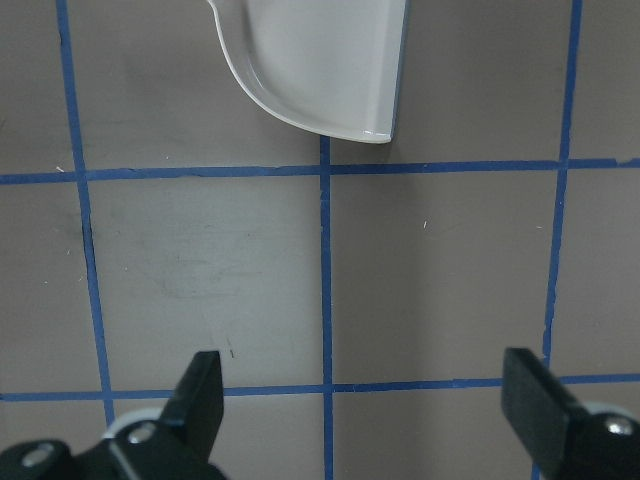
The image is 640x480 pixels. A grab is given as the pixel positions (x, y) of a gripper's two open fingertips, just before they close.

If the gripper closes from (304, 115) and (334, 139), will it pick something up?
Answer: No

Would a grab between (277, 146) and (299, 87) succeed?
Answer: Yes

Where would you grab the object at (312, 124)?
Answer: [[286, 145], [296, 90]]

